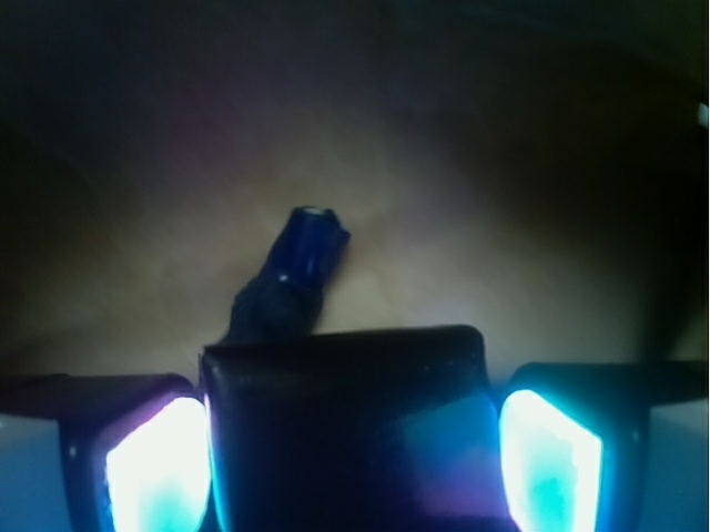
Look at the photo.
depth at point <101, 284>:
6.7 centimetres.
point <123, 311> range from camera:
6.7 centimetres.
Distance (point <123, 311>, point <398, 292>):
5.2 centimetres.
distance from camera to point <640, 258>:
7.6 centimetres.
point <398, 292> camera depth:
7.1 centimetres.
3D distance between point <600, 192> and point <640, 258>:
1.7 centimetres.
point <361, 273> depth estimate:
7.2 centimetres.
